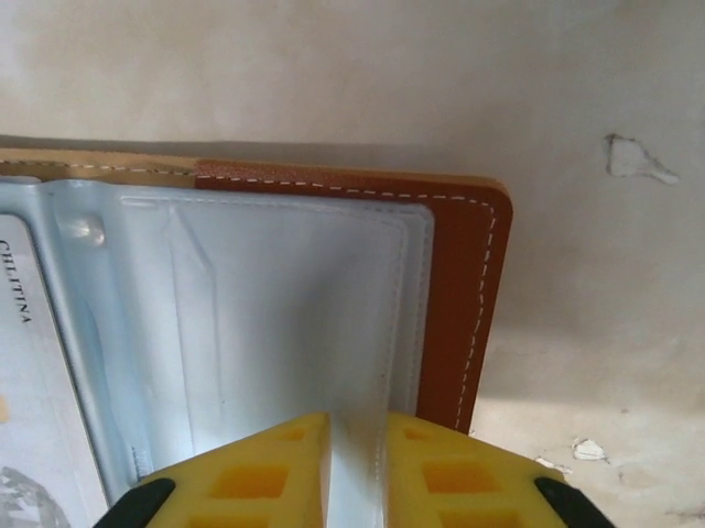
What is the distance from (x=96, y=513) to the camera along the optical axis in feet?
0.352

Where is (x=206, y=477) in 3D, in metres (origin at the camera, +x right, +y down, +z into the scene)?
(-0.022, 0.031, 0.065)

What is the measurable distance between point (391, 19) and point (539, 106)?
0.030 metres

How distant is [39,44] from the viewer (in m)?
0.077

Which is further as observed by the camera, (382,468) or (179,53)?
(382,468)

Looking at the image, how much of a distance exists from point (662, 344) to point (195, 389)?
104 mm

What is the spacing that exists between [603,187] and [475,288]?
0.103ft

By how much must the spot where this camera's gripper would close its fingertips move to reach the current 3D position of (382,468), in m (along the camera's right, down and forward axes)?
(0.006, 0.010, 0.004)

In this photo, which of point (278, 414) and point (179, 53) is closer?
point (179, 53)

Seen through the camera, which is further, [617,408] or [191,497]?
[617,408]

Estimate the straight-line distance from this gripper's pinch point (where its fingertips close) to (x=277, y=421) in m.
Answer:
0.019

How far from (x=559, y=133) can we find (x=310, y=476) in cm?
7.3

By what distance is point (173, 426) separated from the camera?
101 mm

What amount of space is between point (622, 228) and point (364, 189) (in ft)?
0.172

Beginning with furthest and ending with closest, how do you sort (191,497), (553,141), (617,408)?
(617,408) > (553,141) > (191,497)

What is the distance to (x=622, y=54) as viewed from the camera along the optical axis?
0.240 ft

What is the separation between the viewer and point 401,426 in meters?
0.081

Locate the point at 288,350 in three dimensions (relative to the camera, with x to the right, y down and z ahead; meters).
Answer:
(-0.014, 0.017, 0.091)

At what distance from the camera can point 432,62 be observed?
7.5 centimetres

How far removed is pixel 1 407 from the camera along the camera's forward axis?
9.6 cm

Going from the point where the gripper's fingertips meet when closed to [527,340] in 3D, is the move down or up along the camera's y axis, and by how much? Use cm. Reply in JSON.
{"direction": "up", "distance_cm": 1.9}

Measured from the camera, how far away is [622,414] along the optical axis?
0.103 metres

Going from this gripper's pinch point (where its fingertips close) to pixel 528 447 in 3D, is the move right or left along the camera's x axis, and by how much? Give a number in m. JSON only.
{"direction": "right", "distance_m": 0.044}

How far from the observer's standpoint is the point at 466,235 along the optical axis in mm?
78

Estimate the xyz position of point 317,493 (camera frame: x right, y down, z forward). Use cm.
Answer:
(-0.6, 3.6, 7.0)

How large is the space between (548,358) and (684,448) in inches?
1.80

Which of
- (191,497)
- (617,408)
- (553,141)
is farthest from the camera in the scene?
(617,408)
